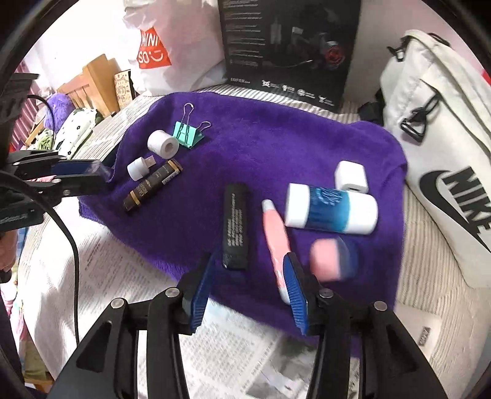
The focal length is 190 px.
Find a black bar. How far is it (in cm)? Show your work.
Position in the image: (235, 226)
Endpoints: (223, 226), (246, 227)
Span in the image = √((246 - 223)² + (227 - 226)²) = 23 px
True span ≈ 2.0 cm
Depth = focal length · true span / span in the image = 190 · 2.0 / 23 = 16.5 cm
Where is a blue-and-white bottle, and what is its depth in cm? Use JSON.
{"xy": [330, 209], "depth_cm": 13.1}
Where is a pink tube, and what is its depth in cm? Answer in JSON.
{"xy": [274, 239], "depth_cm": 14.6}
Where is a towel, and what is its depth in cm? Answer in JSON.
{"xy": [276, 153], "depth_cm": 20.5}
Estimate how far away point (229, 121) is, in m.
0.231
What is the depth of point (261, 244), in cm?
15.6
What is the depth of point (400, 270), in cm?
10.5
